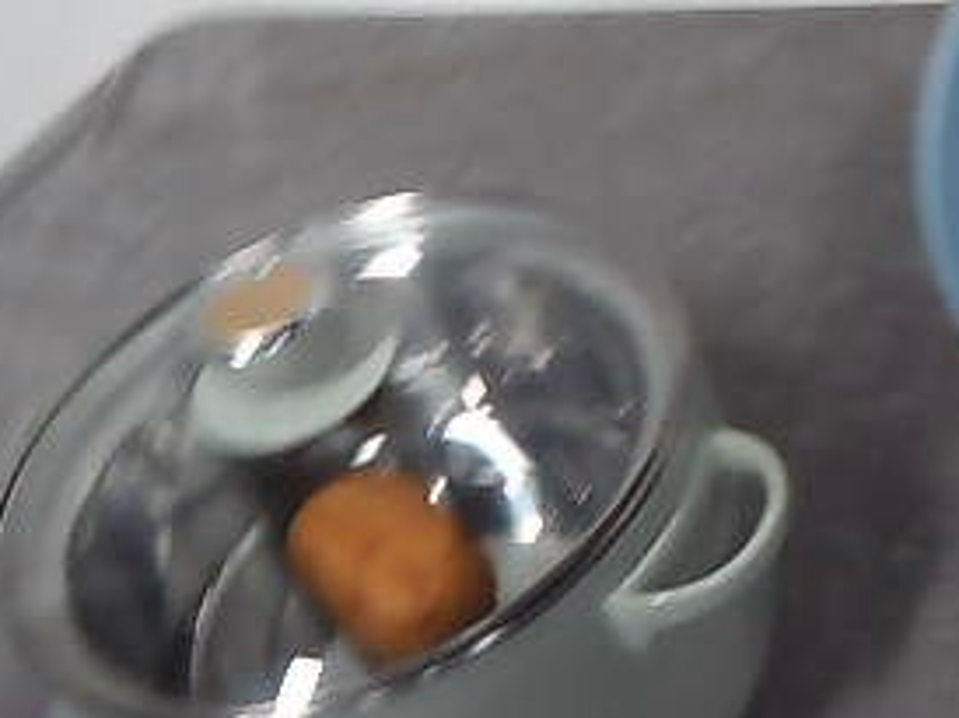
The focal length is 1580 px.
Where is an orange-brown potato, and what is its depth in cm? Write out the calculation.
Location: (383, 558)
Edge pixels: (329, 614), (448, 512)
Apparent span = √((448 - 329)² + (614 - 512)²) = 157 px
Real span ≈ 5.4 cm
Distance from the camera = focal length × real span / apparent span = 1580 × 5.4 / 157 = 54.3 cm
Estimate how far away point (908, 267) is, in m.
0.701
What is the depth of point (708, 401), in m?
0.506
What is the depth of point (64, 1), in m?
1.243
